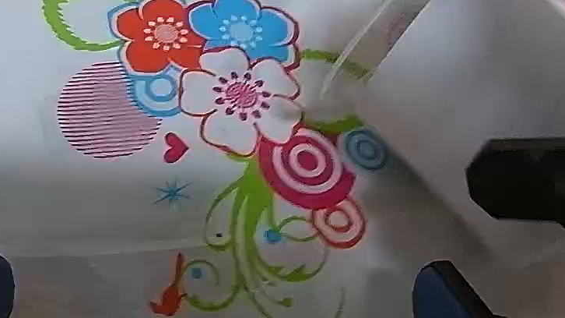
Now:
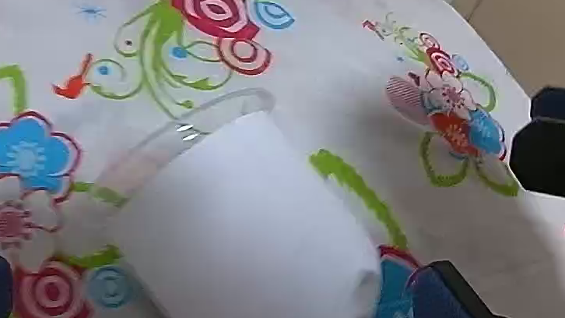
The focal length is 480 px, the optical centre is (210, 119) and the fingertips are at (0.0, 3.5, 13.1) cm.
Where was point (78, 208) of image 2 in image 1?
[310, 75]
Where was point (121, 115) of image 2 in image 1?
out of view
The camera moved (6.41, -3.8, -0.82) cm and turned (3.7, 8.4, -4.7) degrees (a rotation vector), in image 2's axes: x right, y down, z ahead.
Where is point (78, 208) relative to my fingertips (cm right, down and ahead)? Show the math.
In image 1: (310, 75)
Lens distortion: small
Corrected for the turn = (310, 75) rotated by (-3.7, -8.4, 4.7) degrees = (240, 112)
Disparity in x = 240 − 78 = 162 px
Pixels from centre = 240 − 210 = 30 px
Depth = (focal length × move right − pixels from centre × move ahead) / disparity = (480 × 6.41 − 30 × (-0.82)) / 162 = (3076.8 − (-24.6)) / 162 = 3101.4 / 162 = 19.1 cm
Right of the camera ≈ -5.5 cm
Down from the camera ≈ 3.7 cm
Offset = (right, down, depth) − fingertips = (-5.5, 3.7, 19.1) − (0.0, 3.5, 13.1) = (-5.5, 0.2, 6.0) cm
Between the fingers? no
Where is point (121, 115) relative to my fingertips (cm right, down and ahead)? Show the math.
In image 1: out of view, so can't triangulate
Depth by eye ≈ 21.4 cm
Right of the camera = (x − centre x) × depth / focal length = (121 − 210) × 21.4 / 480 = -4.0 cm
Down from the camera = (y − centre y) × depth / focal length = (115 − 119) × 21.4 / 480 = -0.2 cm
Offset = (right, down, depth) − fingertips = (-4.0, -0.2, 21.4) − (0.0, 3.5, 13.1) = (-4.0, -3.7, 8.3) cm
Between the fingers? no
